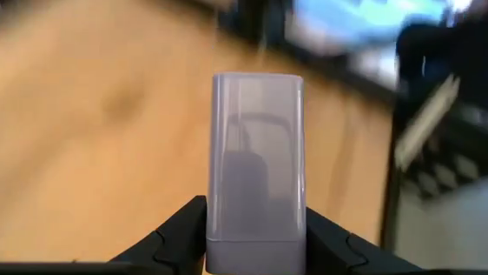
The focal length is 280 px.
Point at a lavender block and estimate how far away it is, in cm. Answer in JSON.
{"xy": [256, 157], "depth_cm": 7.9}
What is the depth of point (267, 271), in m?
0.075
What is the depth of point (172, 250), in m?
0.065
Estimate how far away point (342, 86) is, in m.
0.601
